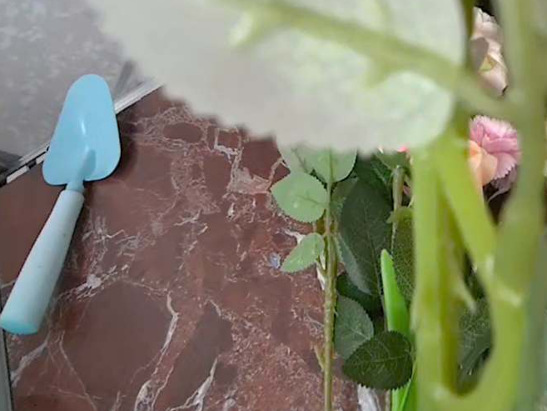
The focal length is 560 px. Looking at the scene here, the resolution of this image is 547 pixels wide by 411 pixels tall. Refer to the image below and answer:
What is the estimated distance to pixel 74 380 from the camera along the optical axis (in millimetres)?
468

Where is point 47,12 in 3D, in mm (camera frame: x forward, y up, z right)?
(533, 157, -183)

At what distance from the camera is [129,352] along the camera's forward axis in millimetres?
455

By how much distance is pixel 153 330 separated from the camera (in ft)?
1.49

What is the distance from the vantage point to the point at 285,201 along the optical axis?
39.2cm

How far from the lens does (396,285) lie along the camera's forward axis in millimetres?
315

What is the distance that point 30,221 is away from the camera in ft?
1.79

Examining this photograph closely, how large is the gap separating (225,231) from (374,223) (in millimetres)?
138

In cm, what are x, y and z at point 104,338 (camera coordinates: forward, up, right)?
(46.9, -8.4, -11.2)

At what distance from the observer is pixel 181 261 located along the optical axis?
1.517 feet

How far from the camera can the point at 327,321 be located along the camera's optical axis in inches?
14.51

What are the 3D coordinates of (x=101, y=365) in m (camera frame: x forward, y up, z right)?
(0.463, -0.101, -0.111)

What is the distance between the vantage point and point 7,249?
545mm

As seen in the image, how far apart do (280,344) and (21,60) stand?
344 millimetres
